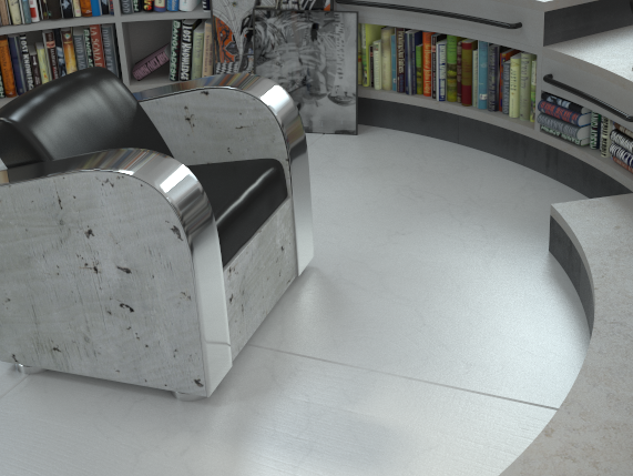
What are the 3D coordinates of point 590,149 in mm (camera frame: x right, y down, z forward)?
(1030, -333, 3648)

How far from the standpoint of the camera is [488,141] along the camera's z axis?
410cm

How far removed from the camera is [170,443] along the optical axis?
2515 mm

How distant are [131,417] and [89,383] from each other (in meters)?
0.22

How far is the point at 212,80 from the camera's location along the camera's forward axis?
3055 mm

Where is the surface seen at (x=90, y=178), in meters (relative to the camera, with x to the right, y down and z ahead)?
(-0.56, -0.15, 2.44)

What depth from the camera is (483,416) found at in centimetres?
253

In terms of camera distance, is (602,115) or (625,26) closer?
(602,115)

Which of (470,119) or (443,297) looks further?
(470,119)

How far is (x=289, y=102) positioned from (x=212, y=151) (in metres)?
0.29

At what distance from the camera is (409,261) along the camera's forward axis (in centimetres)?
330

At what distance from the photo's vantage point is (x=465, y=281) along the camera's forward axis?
3.16 m

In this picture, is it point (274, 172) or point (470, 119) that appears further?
point (470, 119)

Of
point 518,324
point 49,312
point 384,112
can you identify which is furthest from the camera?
point 384,112

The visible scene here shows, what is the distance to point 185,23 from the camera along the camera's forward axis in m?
4.56

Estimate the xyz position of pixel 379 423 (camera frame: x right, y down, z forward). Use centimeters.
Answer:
(16, 47, 254)

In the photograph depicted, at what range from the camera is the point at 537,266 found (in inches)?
127

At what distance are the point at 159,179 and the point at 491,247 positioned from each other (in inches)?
54.0

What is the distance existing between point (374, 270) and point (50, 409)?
3.69 ft

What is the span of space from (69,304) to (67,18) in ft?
7.34

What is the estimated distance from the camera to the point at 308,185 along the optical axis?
125 inches

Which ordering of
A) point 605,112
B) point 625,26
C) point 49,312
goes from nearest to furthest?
point 49,312 < point 605,112 < point 625,26

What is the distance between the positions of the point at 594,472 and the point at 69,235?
1388mm
